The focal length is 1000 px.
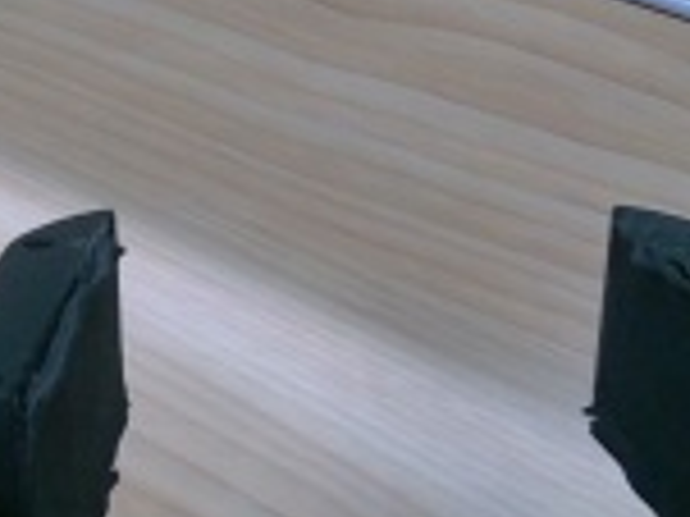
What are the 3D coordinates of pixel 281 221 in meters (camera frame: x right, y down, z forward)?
(-0.012, -0.007, 0.179)

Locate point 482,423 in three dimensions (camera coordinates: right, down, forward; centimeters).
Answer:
(2.1, 2.6, 16.0)

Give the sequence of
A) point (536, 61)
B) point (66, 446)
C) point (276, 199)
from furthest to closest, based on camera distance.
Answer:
1. point (536, 61)
2. point (276, 199)
3. point (66, 446)

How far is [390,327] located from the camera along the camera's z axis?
0.169 m

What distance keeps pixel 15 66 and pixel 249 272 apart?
69 mm

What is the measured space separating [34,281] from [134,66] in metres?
0.122

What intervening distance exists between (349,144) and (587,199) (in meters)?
0.045

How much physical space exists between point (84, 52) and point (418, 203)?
2.98 inches

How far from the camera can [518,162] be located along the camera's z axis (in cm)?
18.9

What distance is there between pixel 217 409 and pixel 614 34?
0.115m

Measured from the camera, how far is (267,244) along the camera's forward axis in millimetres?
176

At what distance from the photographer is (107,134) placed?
18.7 cm

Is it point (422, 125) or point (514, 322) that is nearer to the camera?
point (514, 322)

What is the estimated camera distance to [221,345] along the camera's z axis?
165 mm

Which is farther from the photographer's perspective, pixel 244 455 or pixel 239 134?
pixel 239 134

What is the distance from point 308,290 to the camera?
0.171 metres

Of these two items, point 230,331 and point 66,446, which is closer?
point 66,446

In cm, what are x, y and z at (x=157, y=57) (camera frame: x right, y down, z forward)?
(-3.8, -4.1, 19.9)

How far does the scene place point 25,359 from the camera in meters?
0.071

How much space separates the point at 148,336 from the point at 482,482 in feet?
0.191

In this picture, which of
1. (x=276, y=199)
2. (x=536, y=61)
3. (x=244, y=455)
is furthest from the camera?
(x=536, y=61)

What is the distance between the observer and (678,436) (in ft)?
0.289

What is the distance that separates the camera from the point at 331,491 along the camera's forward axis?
0.500 feet
